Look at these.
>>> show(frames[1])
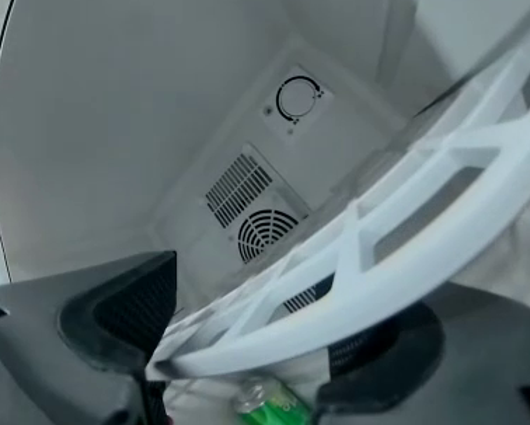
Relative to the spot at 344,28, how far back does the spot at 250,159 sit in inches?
My estimate is 5.1 in.
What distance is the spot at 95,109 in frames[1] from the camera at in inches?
The spot at 95,109 in frames[1] sits about 3.9 in away.
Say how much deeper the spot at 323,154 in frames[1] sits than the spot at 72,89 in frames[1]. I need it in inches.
Looks like 4.2 in.
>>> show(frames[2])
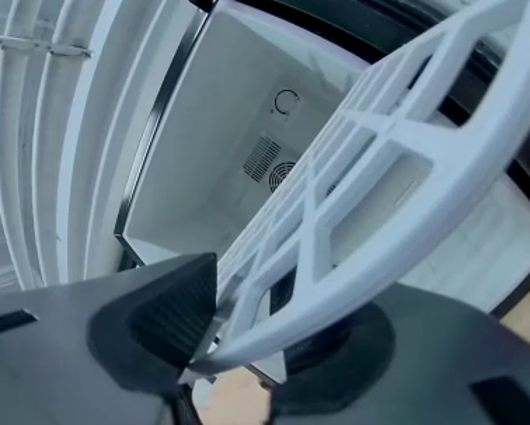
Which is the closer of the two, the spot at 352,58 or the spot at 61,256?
The spot at 352,58, I think.
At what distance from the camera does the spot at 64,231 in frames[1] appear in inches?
The camera is 6.9 in from the spot at 64,231 in frames[1].
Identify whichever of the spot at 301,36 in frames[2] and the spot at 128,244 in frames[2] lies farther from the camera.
The spot at 128,244 in frames[2] lies farther out.
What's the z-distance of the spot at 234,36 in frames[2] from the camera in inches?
It's 6.9 in away.
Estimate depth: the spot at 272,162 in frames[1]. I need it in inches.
Roughly 8.2 in from the viewpoint.
